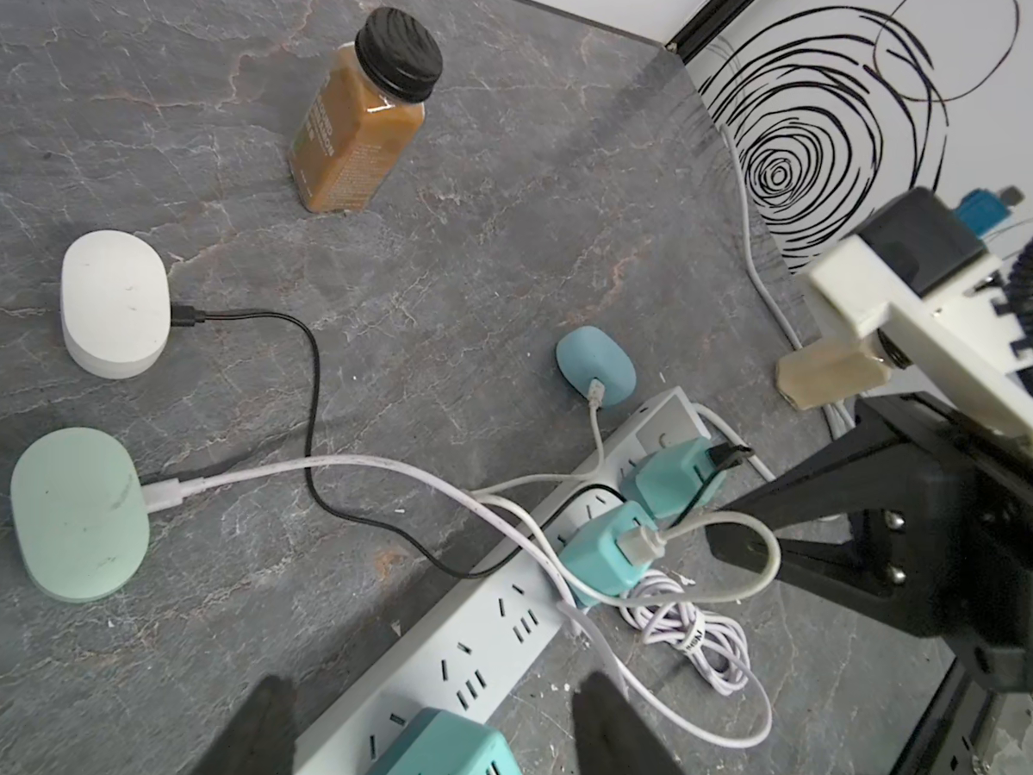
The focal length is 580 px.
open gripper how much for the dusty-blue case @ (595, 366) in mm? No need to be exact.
The real width of the dusty-blue case @ (595, 366) is roughly 43 mm.
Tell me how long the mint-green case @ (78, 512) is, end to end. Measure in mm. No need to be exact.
The physical length of the mint-green case @ (78, 512) comes to roughly 59 mm.
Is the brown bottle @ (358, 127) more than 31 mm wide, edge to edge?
Yes.
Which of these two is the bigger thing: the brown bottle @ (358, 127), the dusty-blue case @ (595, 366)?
Going by longest dimension, the larger of the brown bottle @ (358, 127) and the dusty-blue case @ (595, 366) is the brown bottle.
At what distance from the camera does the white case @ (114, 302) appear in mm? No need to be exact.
The distance between the lens and the white case @ (114, 302) is 241 mm.
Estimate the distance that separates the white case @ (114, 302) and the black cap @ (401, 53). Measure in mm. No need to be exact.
Measured point to point, the white case @ (114, 302) and the black cap @ (401, 53) are 167 mm apart.
